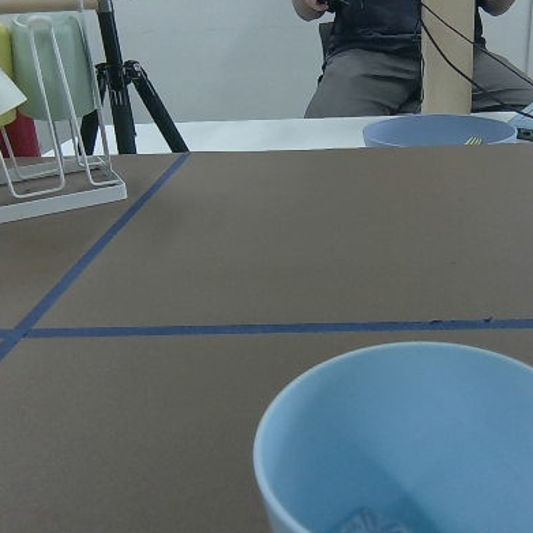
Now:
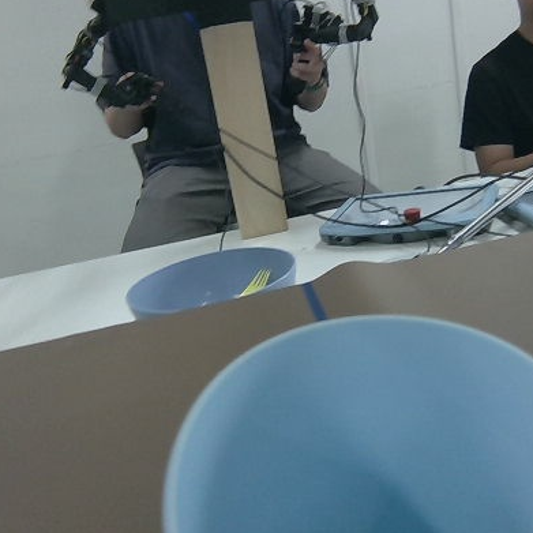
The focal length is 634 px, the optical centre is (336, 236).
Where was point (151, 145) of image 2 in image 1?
[337, 27]
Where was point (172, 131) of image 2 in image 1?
[360, 17]
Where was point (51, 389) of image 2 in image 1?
[333, 177]
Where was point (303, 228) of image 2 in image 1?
hidden
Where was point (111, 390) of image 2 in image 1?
[388, 184]
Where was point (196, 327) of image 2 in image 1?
[445, 157]
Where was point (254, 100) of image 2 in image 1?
out of view
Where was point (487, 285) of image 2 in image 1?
out of view
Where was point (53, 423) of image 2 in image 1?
[349, 196]
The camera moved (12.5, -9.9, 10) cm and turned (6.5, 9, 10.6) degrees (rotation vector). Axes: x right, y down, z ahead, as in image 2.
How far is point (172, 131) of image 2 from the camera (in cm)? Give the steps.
Same point in image 1: (360, 17)
Lens distortion: small
Without the rotation = (360, 17) rotated by (-6.5, -9, -10.6) degrees = (228, 101)
Shift in x = 228 − 172 = 56 px
Pixels from centre = 228 − 336 = -108 px
Depth = (focal length × move right − pixels from centre × move ahead) ÷ shift = (634 × 12.5 − (-108) × 10) ÷ 56 = (7925 − (-1080)) ÷ 56 = 9005 ÷ 56 = 160.8 cm
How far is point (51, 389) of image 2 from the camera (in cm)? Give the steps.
Same point in image 1: (333, 177)
Lens distortion: small
Without the rotation = (333, 177) rotated by (-6.5, -9, -10.6) degrees = (229, 259)
Shift in x = 229 − 51 = 178 px
Pixels from centre = 229 − 336 = -107 px
Depth = (focal length × move right − pixels from centre × move ahead) ÷ shift = (634 × 12.5 − (-107) × 10) ÷ 178 = (7925 − (-1070)) ÷ 178 = 8995 ÷ 178 = 50.5 cm
